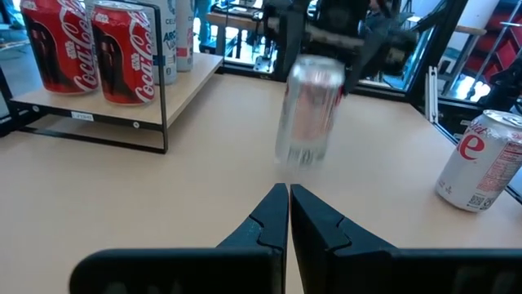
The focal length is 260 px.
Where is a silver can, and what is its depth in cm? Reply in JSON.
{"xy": [316, 77], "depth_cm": 25.0}
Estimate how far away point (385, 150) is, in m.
0.475
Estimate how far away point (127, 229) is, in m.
0.252
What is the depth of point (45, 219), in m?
0.246
